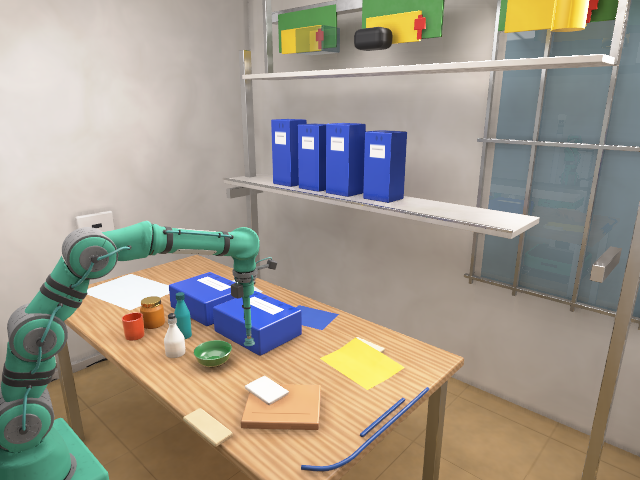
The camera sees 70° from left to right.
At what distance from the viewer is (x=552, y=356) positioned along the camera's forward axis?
2386mm

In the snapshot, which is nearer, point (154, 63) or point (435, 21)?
point (435, 21)

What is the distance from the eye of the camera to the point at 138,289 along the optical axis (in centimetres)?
221.4

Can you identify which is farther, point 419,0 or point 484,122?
point 484,122

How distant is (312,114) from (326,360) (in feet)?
6.59

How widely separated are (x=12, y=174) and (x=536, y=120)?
2705 millimetres

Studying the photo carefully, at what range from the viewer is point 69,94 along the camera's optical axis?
101.75 inches

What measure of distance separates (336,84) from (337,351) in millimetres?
1911

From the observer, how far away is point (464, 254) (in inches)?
102.32

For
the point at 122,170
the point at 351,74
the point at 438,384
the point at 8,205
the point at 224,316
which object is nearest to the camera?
the point at 438,384

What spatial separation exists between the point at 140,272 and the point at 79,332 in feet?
2.08

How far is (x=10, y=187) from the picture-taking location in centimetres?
246.2

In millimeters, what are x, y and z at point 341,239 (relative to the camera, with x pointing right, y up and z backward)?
(152, 4, -3215)

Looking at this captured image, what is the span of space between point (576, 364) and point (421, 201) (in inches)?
45.16

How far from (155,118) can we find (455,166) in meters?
1.93

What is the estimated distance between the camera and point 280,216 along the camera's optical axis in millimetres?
3602

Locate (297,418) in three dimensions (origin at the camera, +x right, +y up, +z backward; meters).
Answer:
(-0.063, -0.502, -1.278)

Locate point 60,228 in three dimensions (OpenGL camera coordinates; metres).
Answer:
(-1.536, 0.068, -2.690)

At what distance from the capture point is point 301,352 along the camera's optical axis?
1661 mm

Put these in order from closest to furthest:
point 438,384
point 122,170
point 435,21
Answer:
point 438,384 → point 435,21 → point 122,170

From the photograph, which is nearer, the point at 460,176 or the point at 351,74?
the point at 351,74

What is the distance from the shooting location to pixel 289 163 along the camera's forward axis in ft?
8.62

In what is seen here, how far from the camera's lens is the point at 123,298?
6.934ft
